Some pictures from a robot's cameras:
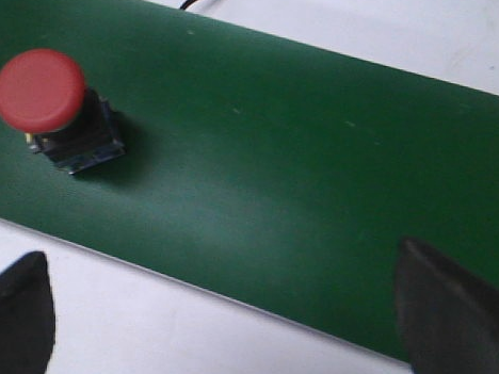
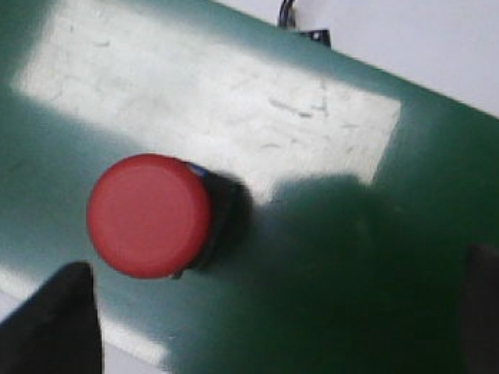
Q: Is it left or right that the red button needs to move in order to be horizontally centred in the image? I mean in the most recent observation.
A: right
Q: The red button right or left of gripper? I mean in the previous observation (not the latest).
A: left
